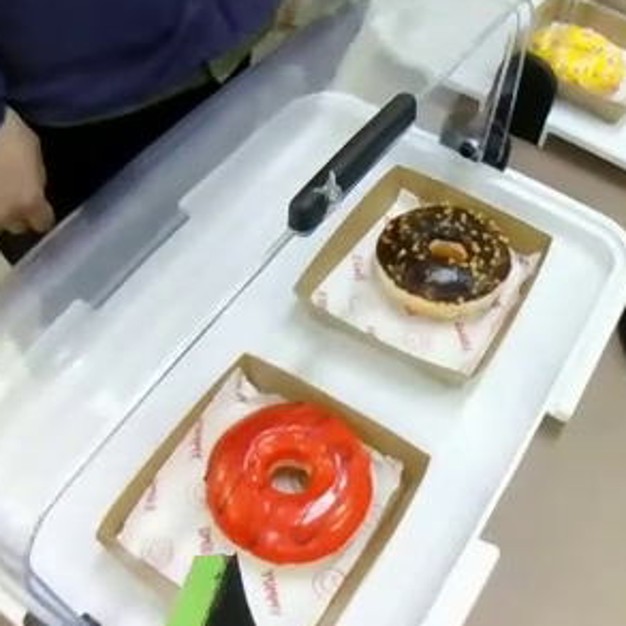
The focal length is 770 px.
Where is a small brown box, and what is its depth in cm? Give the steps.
Position in the image: (528, 240)
Endpoints: (338, 229), (515, 318)
Span in the image = sqrt((515 - 338)^2 + (318 - 229)^2) = 198 px
Real span ≈ 13.6 cm
Distance from the camera = focal length * real span / span in the image = 770 * 13.6 / 198 = 52.9 cm
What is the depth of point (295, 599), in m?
0.403
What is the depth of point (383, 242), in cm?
51.7
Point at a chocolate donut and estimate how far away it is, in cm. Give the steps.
Position in the image: (443, 257)
Endpoints: (376, 247), (510, 274)
Span in the image = sqrt((510 - 376)^2 + (274 - 247)^2) = 137 px
Real span ≈ 9.2 cm
Distance from the camera = focal length * real span / span in the image = 770 * 9.2 / 137 = 51.7 cm
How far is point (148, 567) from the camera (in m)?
0.386
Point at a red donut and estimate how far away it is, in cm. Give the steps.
Position in the image: (285, 528)
Endpoints: (208, 482), (370, 482)
Span in the image = 370 - 208 = 162 px
Real span ≈ 8.7 cm
Distance from the camera = focal length * real span / span in the image = 770 * 8.7 / 162 = 41.4 cm
